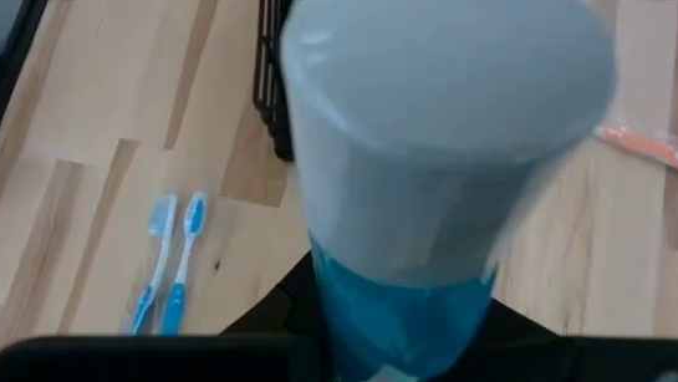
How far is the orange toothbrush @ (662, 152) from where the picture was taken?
About 11.3 inches
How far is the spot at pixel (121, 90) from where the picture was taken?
About 12.1 inches
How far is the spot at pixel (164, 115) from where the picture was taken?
About 11.9 inches
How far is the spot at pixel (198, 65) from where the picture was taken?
About 12.2 inches
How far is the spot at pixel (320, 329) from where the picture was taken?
About 2.5 inches
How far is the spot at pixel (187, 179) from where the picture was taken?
About 11.6 inches
